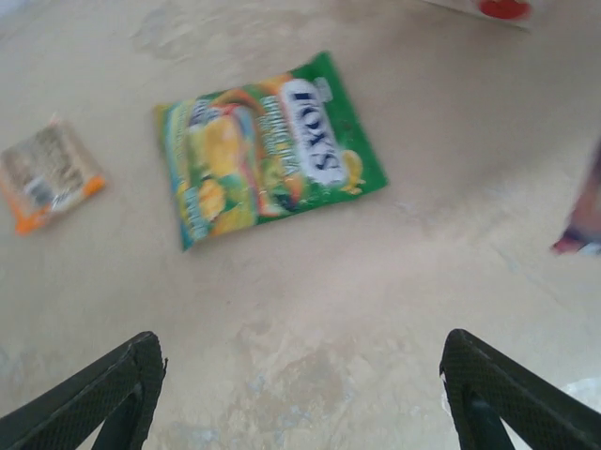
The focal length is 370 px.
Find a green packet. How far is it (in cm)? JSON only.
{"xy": [274, 149], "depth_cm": 28.3}
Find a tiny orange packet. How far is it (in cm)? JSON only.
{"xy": [49, 172], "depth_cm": 31.3}
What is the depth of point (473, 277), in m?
0.264
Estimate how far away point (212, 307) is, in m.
0.281
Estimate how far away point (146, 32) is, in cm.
37.5
